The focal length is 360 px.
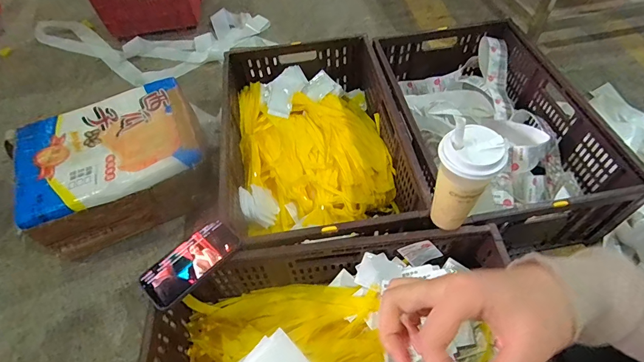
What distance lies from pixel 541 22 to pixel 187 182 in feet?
3.76

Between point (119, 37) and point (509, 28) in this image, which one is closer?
point (509, 28)

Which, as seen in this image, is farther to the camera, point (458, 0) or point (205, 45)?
point (458, 0)

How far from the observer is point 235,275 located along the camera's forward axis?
67.0 centimetres

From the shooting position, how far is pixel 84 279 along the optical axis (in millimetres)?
855

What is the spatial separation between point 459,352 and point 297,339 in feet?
1.62

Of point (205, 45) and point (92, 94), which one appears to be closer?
point (92, 94)

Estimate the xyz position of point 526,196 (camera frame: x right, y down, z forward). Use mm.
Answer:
(458, 35, 810)

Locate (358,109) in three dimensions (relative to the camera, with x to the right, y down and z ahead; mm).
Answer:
(107, -210, 1053)

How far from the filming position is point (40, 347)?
0.77 metres

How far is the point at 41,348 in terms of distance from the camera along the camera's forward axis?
2.520 feet

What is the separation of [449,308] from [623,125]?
1.08 m

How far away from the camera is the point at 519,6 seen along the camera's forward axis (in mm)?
1220

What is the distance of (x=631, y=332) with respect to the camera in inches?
9.06

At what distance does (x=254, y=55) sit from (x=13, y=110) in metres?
0.88

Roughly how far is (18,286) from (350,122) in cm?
90.9

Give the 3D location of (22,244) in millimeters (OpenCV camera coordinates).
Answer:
(-770, 163, 929)

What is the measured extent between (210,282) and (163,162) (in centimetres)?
30.4

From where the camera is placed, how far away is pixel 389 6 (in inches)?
58.63

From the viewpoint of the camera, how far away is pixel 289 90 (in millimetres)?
1035

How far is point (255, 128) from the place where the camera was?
0.96 meters

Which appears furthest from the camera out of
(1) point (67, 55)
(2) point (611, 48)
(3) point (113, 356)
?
(1) point (67, 55)

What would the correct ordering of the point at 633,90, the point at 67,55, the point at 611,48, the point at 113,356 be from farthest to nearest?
the point at 67,55
the point at 611,48
the point at 633,90
the point at 113,356
